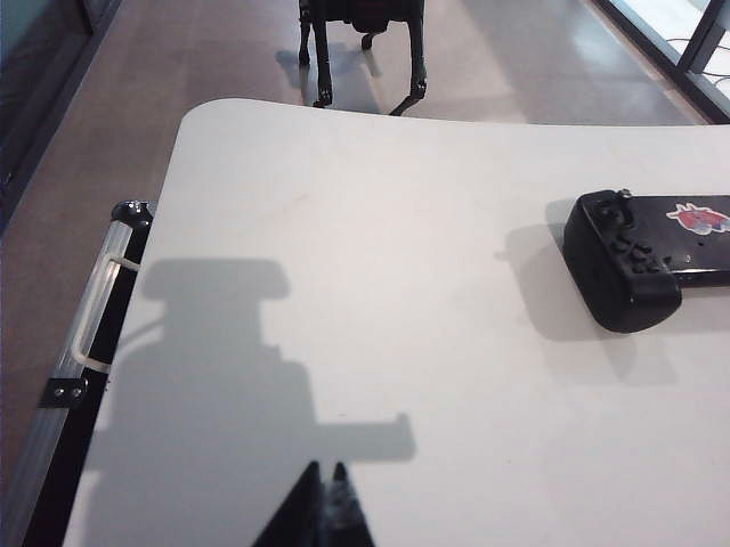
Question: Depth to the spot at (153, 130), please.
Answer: Around 1.597 metres.

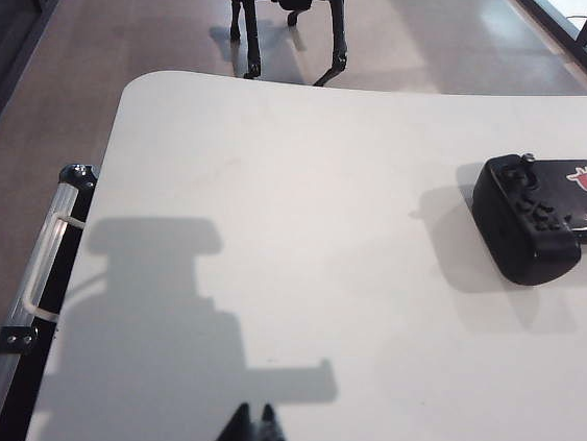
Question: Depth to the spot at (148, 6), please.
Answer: Around 2.104 metres.

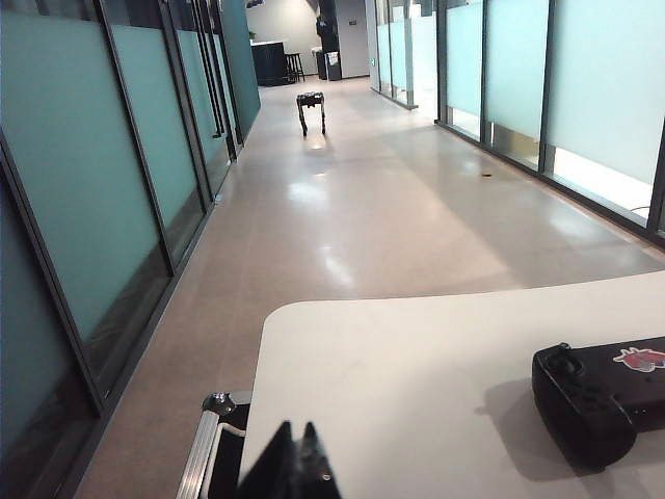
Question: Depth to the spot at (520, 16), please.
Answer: Around 3.121 metres.

